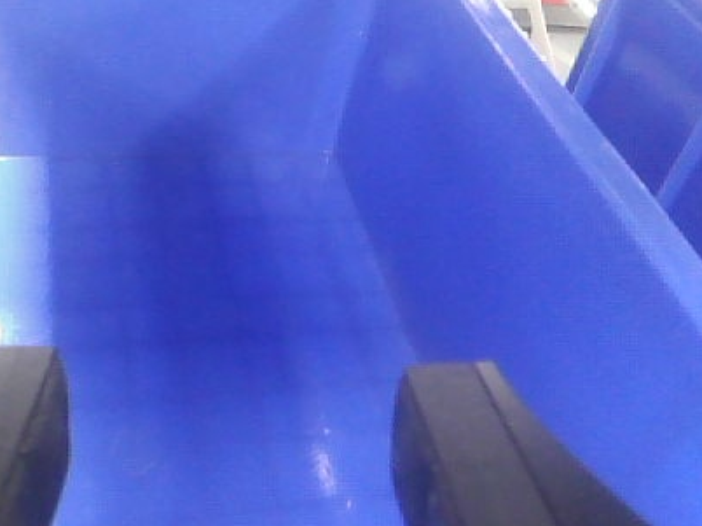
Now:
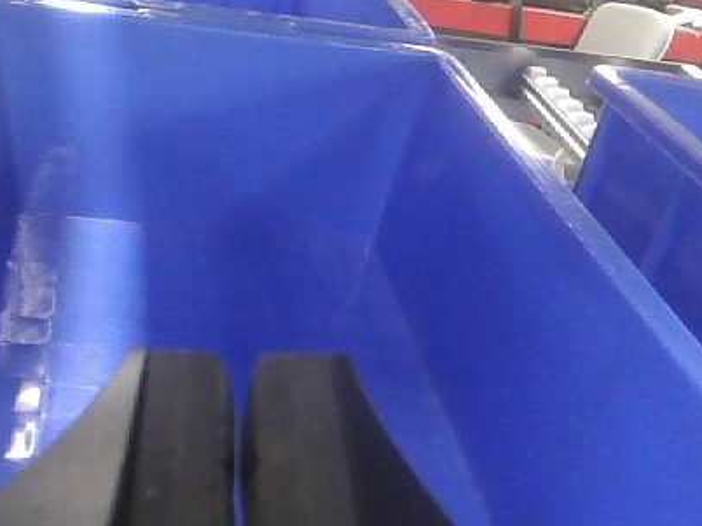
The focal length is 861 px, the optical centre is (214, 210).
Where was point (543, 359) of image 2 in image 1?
[567, 364]
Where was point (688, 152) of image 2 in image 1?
out of view
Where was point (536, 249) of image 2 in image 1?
[554, 210]
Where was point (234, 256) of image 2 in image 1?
[162, 191]
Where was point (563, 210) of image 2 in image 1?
[593, 161]
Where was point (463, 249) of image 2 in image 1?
[449, 185]
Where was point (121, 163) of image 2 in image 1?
[2, 88]
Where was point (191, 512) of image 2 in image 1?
on the gripper
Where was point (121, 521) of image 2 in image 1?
on the gripper
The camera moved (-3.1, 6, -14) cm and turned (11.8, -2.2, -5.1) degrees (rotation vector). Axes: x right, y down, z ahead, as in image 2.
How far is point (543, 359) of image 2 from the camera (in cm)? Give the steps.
Same point in image 1: (567, 364)
Lens distortion: small
With the camera's turn undone = (567, 364) rotated by (-11.8, 2.2, 5.1) degrees = (606, 597)
Disparity in y = 597 - 359 = 238 px
Pixels from centre = 597 - 210 = 387 px
Depth = (focal length × move down - pixels from centre × move ahead) / disparity = (861 × 6 - 387 × (-14)) / 238 = (5166 - (-5418)) / 238 = 10584 / 238 = 44.5 cm
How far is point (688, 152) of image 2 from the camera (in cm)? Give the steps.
Same point in image 1: out of view, so can't triangulate
Depth ≈ 54.1 cm
